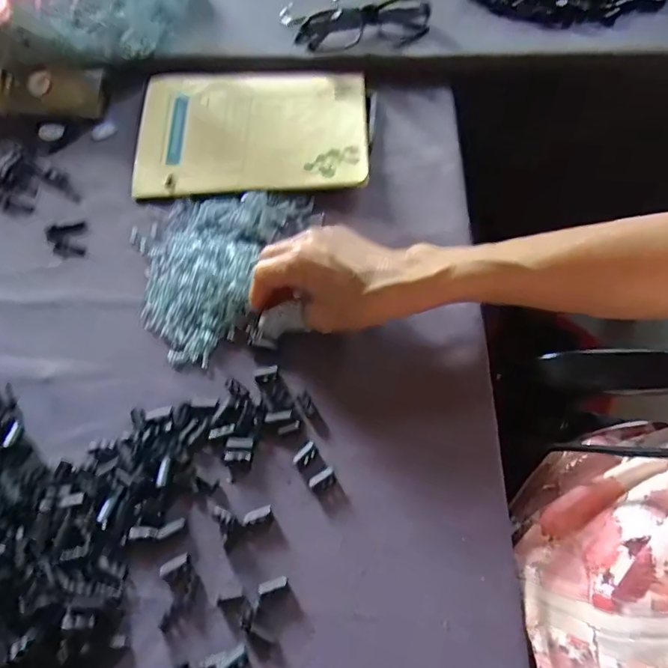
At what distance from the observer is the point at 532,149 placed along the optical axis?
2.148 ft

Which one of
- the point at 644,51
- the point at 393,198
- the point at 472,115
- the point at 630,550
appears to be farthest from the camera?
the point at 472,115

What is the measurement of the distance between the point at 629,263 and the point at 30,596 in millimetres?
421

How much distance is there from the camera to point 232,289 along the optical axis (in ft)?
1.26

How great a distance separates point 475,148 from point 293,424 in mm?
498

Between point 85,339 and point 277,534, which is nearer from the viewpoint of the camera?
point 277,534

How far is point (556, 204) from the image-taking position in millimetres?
756

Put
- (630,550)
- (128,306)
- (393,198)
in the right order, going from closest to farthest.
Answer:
1. (630,550)
2. (128,306)
3. (393,198)

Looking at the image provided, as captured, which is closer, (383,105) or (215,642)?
(215,642)

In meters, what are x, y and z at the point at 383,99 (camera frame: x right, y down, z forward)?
(0.049, -0.232, 0.496)

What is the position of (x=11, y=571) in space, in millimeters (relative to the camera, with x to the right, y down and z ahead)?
(-193, 143, 301)

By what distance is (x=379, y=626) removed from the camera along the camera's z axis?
0.982 feet

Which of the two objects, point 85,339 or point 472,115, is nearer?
point 85,339

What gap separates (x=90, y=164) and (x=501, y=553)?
469 millimetres

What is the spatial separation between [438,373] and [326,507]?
124 millimetres

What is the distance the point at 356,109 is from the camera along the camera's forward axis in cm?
47.6

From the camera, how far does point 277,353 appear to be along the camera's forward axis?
0.38 m

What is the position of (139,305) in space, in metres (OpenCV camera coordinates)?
(-0.153, -0.022, 0.396)

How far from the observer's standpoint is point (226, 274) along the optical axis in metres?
0.39

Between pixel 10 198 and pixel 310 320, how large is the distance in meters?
0.31

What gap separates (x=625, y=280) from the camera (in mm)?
327

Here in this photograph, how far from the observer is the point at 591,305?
13.75 inches

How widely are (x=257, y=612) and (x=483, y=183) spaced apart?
63.5 centimetres
